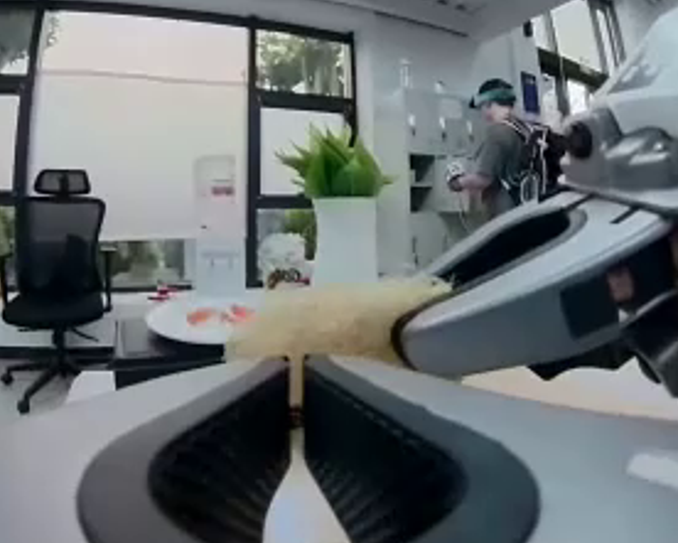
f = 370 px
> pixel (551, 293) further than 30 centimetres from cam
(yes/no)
No
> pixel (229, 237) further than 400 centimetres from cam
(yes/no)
No
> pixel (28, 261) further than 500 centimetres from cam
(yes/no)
No
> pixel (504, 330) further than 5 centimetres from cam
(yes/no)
Yes
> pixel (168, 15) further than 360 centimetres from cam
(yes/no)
No
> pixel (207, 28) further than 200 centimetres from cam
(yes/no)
Yes
